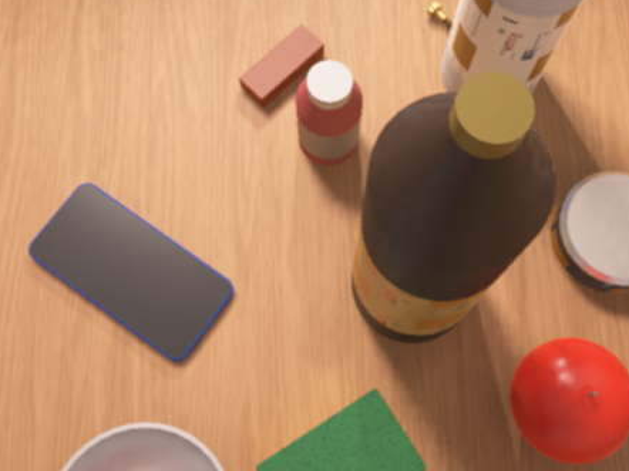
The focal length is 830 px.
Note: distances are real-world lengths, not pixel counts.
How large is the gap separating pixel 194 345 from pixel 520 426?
22.9 cm

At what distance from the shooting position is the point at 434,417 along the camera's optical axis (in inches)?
22.98

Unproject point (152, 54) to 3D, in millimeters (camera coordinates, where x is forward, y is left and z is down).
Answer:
(661, 130, -145)

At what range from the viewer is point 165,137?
2.107 ft

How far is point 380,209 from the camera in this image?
1.241ft

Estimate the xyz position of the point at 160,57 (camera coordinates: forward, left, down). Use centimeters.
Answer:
(66.1, 12.4, -14.3)

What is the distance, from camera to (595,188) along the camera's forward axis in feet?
1.939

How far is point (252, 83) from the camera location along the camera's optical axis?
63.5 centimetres

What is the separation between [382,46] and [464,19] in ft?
0.387

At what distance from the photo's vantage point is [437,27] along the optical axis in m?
0.666

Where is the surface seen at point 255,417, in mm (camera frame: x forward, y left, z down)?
(585, 41, 127)

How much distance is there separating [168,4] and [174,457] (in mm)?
355

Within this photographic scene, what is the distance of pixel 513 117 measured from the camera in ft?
1.013

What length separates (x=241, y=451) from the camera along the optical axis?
57.9 centimetres

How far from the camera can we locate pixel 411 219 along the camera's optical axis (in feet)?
1.197

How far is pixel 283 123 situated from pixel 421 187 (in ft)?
1.011
